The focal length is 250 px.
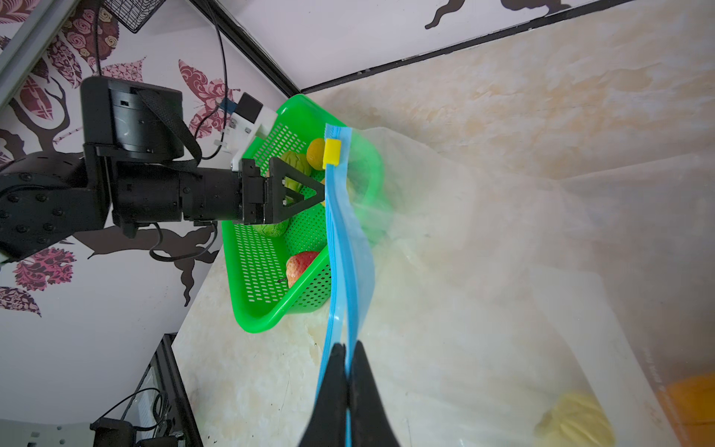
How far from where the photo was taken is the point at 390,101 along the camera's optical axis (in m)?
0.455

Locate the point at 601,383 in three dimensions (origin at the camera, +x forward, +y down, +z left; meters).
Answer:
(0.177, 0.113, -0.180)

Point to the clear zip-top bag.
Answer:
[503,251]

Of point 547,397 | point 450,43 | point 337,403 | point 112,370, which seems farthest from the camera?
point 112,370

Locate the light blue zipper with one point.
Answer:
(340,239)

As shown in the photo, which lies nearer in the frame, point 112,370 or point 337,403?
point 337,403

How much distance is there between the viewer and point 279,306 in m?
0.278

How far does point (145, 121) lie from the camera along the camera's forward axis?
0.215 metres

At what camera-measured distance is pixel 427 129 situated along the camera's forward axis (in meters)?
0.374

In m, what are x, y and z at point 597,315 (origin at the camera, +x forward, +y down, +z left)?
(0.192, 0.074, -0.191)

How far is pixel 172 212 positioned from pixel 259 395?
28.4 centimetres

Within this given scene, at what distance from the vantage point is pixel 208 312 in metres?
0.559

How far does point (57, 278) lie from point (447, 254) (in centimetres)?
74.9

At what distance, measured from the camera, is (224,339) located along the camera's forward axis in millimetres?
481

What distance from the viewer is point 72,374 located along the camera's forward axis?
553 mm

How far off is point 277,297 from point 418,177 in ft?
0.845

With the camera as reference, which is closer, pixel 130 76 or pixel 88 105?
pixel 88 105

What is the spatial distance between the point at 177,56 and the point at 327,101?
36.3 centimetres

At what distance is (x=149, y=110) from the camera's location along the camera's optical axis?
0.215 m
